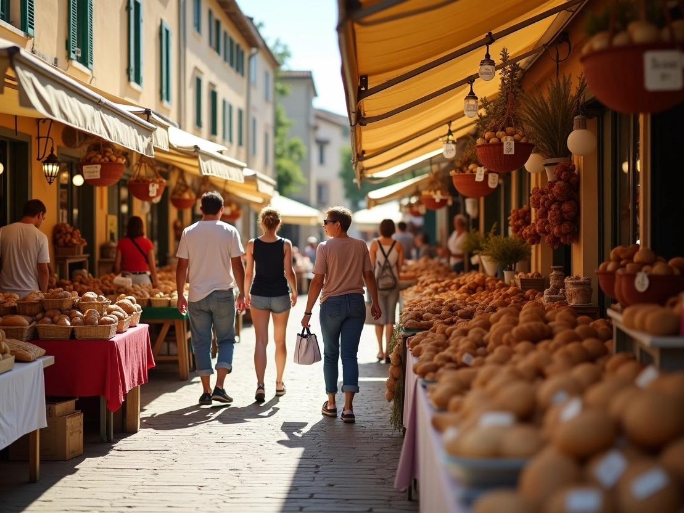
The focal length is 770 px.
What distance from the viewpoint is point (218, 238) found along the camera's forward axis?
799 cm

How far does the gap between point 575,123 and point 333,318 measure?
2811 mm

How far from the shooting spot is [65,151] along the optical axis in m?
10.5

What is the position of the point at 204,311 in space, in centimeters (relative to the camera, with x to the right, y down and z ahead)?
(-143, 57, 804)

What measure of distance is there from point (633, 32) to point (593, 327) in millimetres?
1872

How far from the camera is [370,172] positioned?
528 inches

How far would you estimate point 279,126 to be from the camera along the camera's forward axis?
143 ft

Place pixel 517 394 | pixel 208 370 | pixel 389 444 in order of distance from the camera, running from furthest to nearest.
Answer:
pixel 208 370 → pixel 389 444 → pixel 517 394

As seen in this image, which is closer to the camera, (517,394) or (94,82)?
(517,394)

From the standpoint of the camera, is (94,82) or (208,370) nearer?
(208,370)

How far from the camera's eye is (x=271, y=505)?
16.1 feet

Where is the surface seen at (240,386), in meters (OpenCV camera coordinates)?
(-1.19, 1.53, 9.09)

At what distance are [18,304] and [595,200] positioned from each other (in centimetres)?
512

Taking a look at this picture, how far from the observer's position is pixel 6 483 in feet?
17.8

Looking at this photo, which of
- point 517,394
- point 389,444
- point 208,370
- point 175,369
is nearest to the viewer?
point 517,394

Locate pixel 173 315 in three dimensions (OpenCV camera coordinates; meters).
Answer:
(-2.03, 0.71, 9.32)

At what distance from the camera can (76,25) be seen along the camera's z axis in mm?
10847

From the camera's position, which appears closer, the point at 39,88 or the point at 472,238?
the point at 39,88

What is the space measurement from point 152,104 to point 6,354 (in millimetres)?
11181

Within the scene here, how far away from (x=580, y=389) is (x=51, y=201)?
8.93 m

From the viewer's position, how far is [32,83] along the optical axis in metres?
4.32

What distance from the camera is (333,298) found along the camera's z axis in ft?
24.4

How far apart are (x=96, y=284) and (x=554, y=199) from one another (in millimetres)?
5593
